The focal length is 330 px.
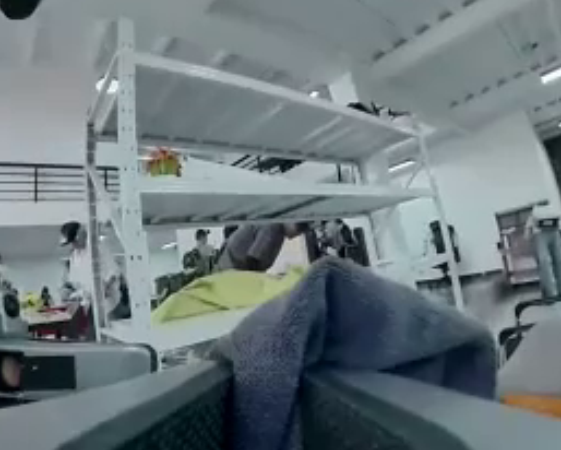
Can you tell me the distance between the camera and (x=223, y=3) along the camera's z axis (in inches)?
74.39

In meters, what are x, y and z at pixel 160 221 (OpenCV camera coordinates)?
(-0.545, -0.012, 1.429)

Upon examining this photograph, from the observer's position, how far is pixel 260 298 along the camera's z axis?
1159 mm

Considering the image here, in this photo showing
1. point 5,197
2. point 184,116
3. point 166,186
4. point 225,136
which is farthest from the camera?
point 5,197

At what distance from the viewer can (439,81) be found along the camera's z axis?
3.586m

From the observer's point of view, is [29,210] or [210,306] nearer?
[210,306]

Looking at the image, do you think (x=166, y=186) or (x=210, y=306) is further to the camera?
(x=210, y=306)

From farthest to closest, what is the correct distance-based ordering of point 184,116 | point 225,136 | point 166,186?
point 225,136
point 184,116
point 166,186

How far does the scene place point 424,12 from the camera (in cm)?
230.9

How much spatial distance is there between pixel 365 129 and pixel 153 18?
143.5cm

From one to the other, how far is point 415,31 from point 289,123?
1956 mm

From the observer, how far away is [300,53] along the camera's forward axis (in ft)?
7.622

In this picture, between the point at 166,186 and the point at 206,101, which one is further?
the point at 206,101

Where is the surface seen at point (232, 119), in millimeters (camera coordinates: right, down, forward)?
(-222, -495, 1465)

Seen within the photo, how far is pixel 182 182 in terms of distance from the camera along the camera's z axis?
928 millimetres

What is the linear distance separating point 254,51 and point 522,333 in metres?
2.329

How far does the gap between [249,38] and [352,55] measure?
122.2 centimetres

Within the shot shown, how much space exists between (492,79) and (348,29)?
2489mm

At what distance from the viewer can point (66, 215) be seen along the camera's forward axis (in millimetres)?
5733

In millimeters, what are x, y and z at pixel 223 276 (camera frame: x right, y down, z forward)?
(-211, 193, 1206)

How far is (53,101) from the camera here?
5413mm

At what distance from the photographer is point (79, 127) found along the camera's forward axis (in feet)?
19.045

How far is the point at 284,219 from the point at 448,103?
373.1 centimetres
